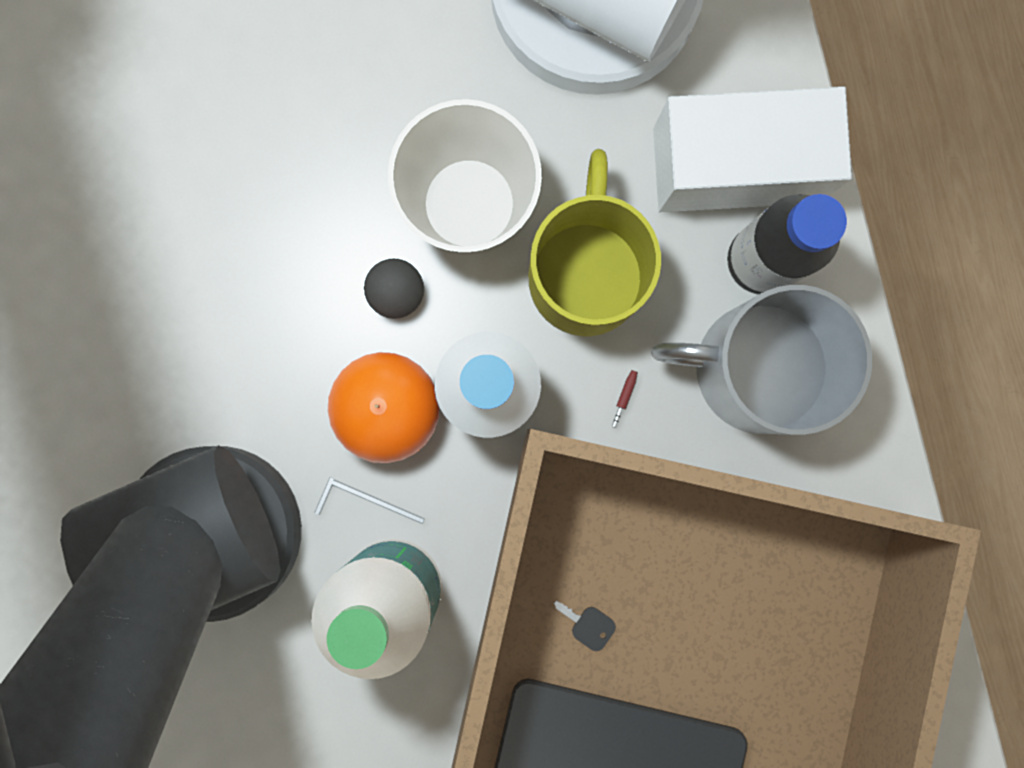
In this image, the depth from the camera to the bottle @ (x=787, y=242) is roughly 66.3 cm.
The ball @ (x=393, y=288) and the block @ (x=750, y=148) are 23.8 cm apart.
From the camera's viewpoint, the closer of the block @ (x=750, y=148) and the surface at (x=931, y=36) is the block @ (x=750, y=148).
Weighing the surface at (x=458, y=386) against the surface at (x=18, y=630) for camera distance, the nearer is the surface at (x=458, y=386).
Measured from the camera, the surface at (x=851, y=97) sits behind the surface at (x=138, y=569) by 112.6 cm.
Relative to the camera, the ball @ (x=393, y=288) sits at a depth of 74.4 cm.
